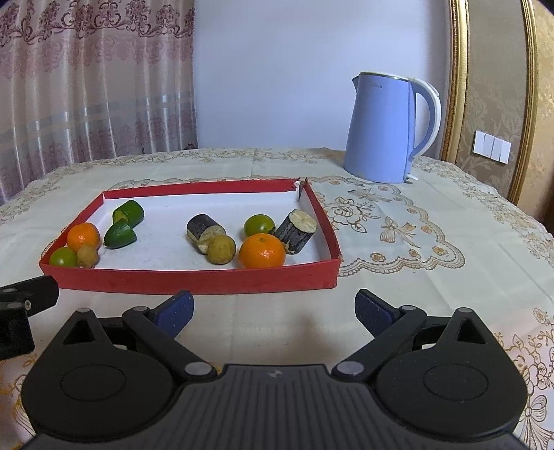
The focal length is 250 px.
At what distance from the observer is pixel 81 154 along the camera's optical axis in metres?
0.79

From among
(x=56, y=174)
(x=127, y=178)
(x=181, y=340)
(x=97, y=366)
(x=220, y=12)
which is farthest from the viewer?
(x=220, y=12)

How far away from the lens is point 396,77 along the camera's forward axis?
0.40m

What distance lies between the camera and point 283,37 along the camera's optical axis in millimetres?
920

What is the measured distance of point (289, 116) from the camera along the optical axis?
1.10 meters

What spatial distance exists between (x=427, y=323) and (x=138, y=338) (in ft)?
0.33

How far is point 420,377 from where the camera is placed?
4.7cm

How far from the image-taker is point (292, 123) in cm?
111.9

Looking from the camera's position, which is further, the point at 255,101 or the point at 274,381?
the point at 255,101

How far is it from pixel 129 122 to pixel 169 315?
112.6 cm

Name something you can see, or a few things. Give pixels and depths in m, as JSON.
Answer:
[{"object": "blue kettle", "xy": [384, 128], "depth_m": 0.452}, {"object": "tablecloth", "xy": [398, 277], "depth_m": 0.247}, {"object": "red tray", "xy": [194, 280], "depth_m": 0.205}]

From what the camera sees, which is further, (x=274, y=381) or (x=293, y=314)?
(x=293, y=314)

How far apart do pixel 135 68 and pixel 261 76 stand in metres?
0.59

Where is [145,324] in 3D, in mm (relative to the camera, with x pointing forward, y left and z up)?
(75, 43, -31)

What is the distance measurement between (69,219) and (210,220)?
0.28 meters

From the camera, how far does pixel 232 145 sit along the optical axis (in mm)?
1278

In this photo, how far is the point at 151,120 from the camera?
108.3 cm

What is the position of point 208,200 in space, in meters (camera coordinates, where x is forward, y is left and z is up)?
(0.364, 0.095, 0.042)
